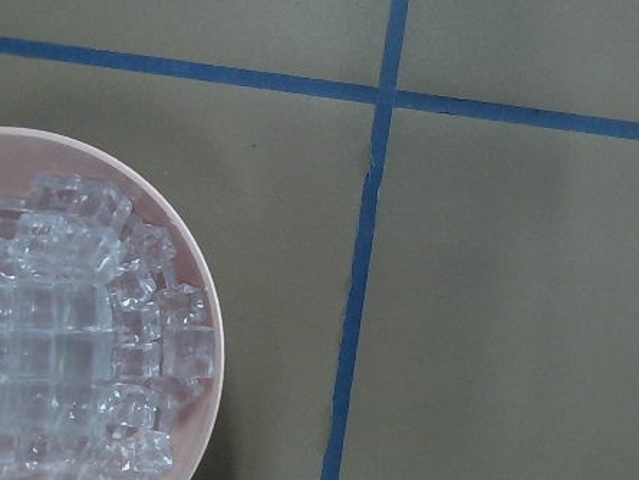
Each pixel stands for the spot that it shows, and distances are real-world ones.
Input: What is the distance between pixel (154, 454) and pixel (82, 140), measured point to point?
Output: about 7.4 inches
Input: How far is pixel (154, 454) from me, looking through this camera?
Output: about 12.9 inches
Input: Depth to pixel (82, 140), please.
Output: about 15.6 inches
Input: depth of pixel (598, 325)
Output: about 14.7 inches
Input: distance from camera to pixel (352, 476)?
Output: about 14.7 inches
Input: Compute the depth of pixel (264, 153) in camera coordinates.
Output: about 15.4 inches
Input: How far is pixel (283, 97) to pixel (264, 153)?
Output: about 1.4 inches
